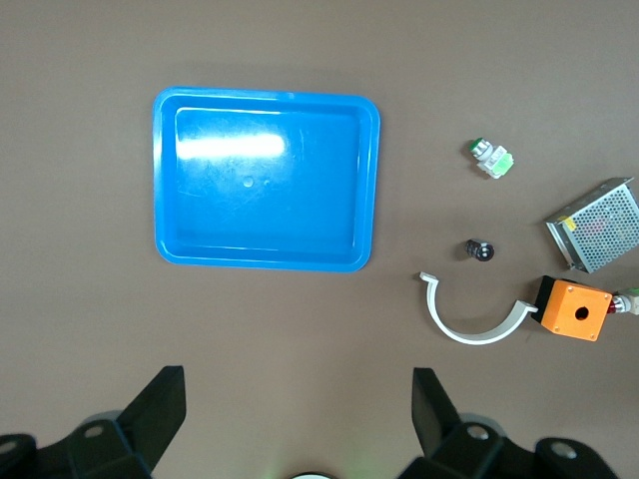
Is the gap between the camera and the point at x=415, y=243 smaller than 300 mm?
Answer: No.
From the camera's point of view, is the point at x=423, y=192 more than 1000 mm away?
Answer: No.
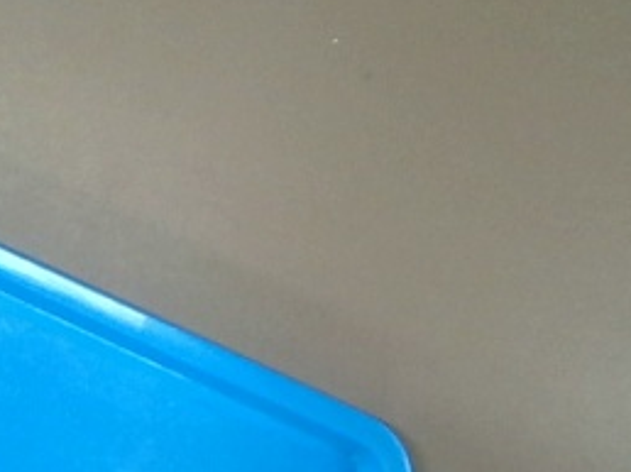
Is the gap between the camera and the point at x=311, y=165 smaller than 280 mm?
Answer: No.
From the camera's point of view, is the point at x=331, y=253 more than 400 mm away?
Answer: Yes.
